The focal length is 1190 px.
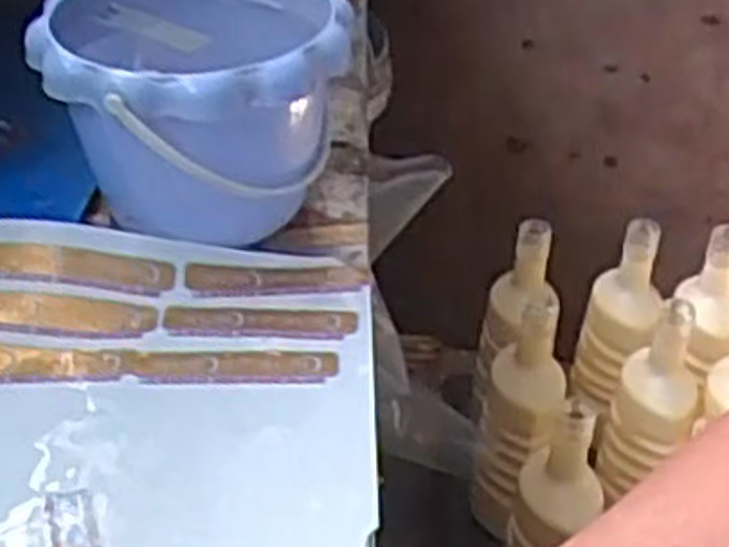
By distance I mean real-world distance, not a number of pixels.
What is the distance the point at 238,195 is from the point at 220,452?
0.443 feet

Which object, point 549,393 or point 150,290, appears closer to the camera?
point 150,290

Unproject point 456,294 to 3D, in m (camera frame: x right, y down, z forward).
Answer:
(0.129, 0.029, 1.684)

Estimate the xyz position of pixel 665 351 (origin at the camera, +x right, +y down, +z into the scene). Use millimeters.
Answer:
(263, 69, 1050)

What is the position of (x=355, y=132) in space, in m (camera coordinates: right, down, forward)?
(-0.005, -0.085, 0.719)

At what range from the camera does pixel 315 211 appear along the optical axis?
2.128ft

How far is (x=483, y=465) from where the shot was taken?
108.9 centimetres

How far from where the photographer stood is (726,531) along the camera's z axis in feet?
0.994

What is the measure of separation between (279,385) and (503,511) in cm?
63.6

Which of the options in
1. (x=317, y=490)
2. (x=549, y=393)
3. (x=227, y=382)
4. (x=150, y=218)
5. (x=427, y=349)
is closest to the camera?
(x=317, y=490)

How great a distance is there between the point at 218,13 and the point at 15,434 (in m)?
0.255

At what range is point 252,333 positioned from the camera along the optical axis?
0.556 m

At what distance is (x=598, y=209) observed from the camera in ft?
4.886

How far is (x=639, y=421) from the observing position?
1.085m

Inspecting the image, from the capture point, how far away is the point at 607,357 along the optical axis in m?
1.218

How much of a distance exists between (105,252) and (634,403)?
637mm

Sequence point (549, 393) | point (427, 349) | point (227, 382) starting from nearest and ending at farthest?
point (227, 382) → point (549, 393) → point (427, 349)

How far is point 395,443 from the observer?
41.42 inches

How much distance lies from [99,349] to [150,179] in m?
0.084

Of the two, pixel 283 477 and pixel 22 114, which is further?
pixel 22 114

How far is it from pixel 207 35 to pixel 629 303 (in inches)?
25.77

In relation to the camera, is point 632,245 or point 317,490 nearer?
point 317,490

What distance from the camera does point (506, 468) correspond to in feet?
3.553
